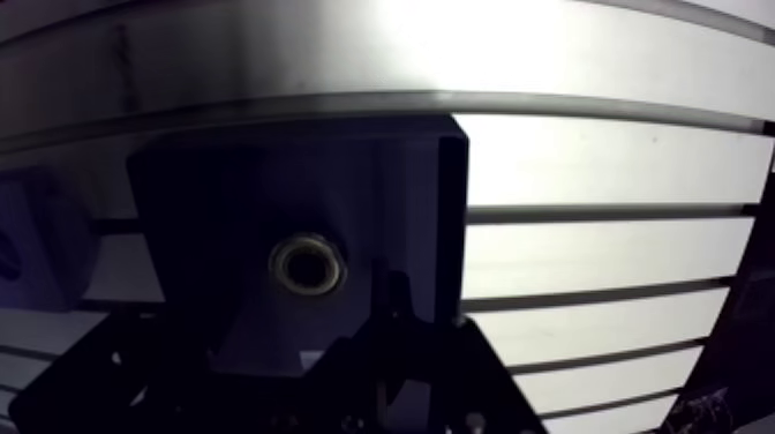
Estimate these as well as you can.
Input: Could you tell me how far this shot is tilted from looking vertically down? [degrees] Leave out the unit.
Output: 26
